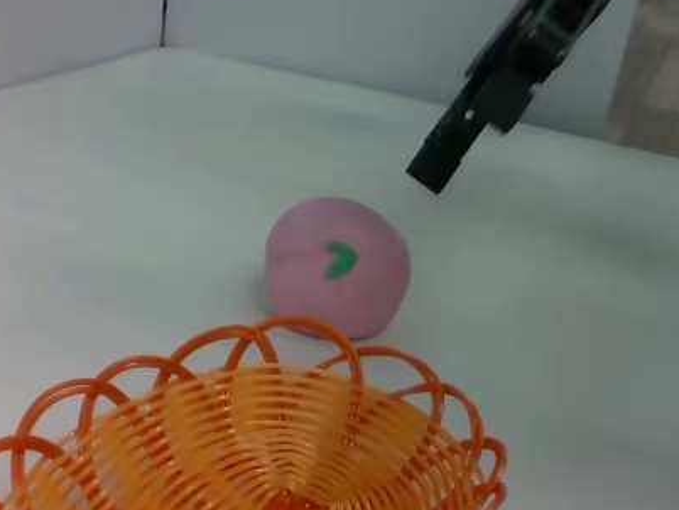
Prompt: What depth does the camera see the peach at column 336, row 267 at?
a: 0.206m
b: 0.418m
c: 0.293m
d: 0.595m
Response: b

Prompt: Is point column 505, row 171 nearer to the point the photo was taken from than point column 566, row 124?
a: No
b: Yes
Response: b

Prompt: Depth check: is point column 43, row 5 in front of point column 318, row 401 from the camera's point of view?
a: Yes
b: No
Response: b

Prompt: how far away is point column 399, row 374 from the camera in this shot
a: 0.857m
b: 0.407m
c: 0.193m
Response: b

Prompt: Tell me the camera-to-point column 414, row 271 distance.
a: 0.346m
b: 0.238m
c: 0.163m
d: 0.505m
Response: d

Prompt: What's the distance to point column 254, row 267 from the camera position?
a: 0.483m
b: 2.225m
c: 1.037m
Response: a

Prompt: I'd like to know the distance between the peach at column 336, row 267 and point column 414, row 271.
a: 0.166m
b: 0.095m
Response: b

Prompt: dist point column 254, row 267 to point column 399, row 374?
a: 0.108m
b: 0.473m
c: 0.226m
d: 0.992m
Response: a

